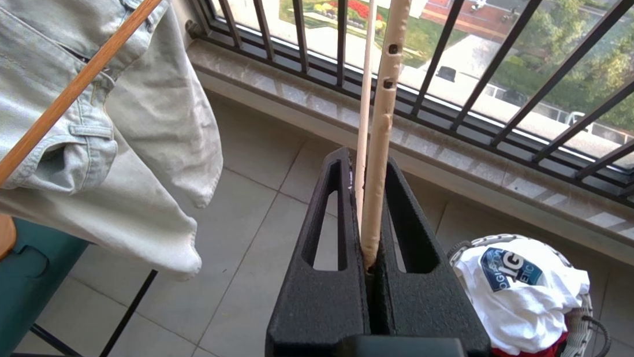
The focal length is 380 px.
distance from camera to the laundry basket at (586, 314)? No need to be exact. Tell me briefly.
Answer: 97 centimetres.
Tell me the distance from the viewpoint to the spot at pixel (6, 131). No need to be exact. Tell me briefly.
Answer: It's 37 centimetres away.
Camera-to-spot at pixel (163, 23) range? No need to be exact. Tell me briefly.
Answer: Approximately 57 centimetres.
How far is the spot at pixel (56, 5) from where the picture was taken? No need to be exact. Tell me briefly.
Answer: Close to 39 centimetres.
